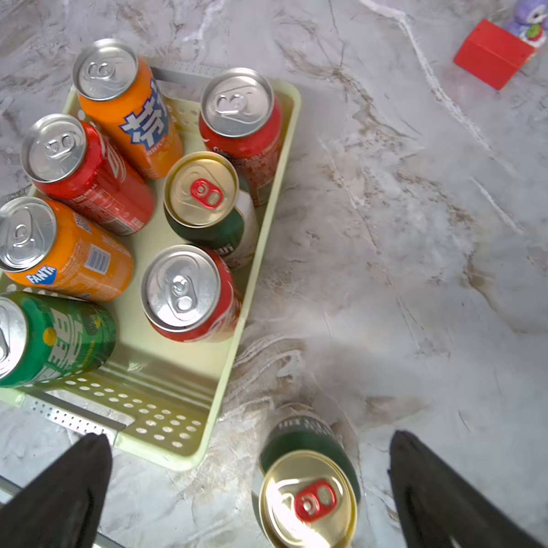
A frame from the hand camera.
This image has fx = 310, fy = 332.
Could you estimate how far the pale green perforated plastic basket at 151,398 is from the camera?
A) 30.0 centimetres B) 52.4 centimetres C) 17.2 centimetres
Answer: A
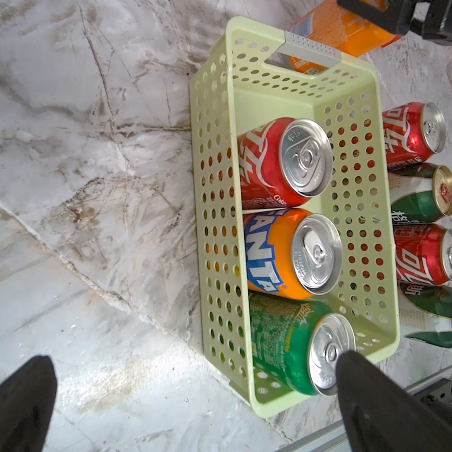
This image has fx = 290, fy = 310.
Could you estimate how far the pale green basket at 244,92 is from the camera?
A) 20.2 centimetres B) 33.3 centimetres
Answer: B
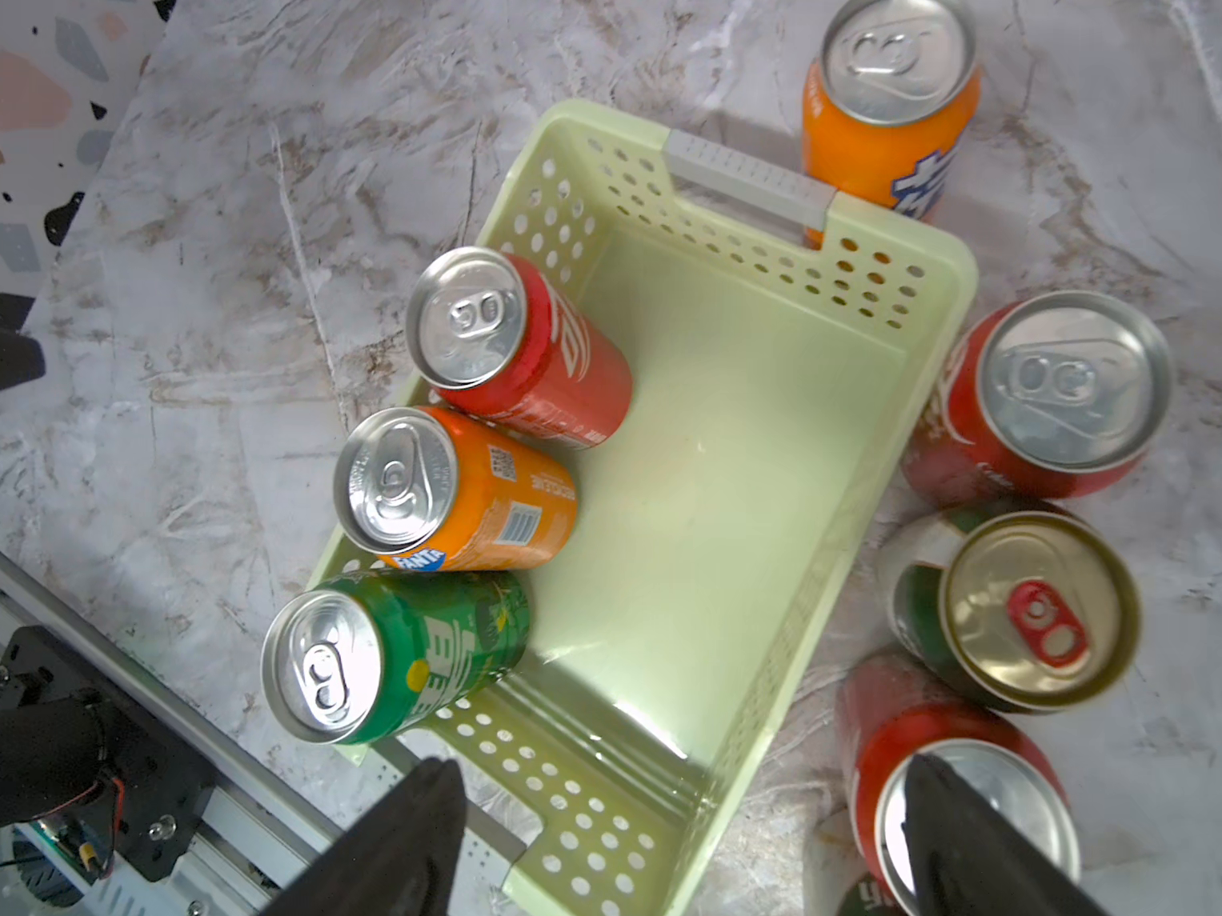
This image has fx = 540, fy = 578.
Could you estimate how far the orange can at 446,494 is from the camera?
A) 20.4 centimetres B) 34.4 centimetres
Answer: A
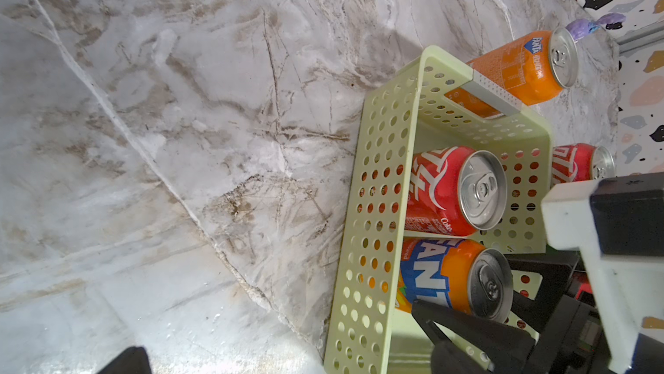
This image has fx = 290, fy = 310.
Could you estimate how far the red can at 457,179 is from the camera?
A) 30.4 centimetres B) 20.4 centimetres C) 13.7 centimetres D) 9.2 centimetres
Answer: B
